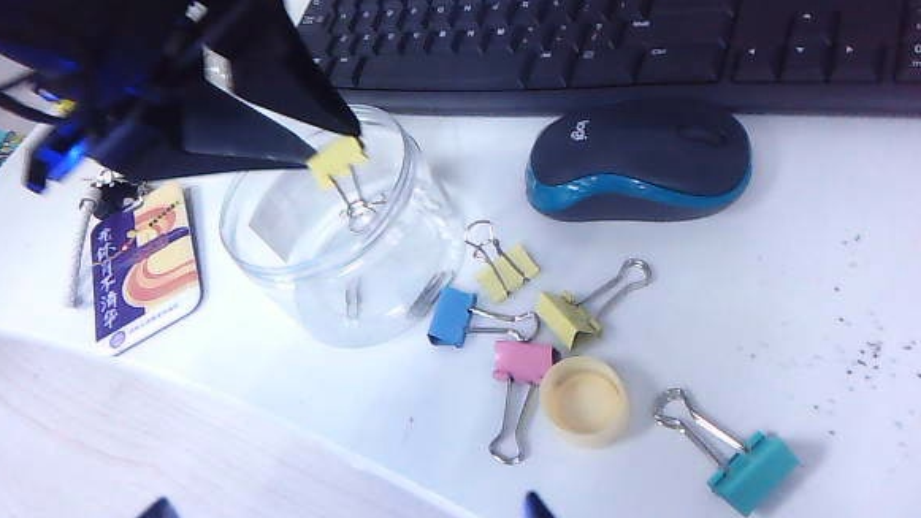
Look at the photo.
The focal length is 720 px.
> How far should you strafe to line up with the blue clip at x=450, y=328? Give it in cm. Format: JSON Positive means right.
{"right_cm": 1.8}
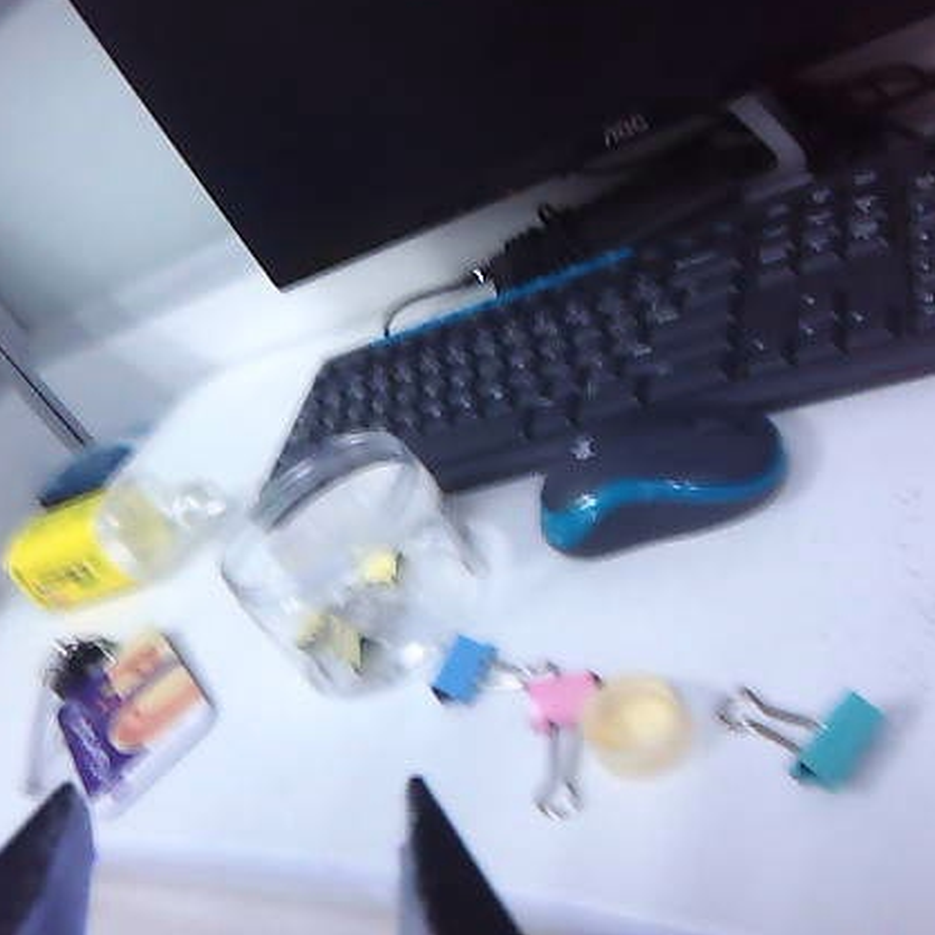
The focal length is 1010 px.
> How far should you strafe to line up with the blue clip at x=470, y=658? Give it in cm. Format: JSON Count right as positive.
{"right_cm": 5.2}
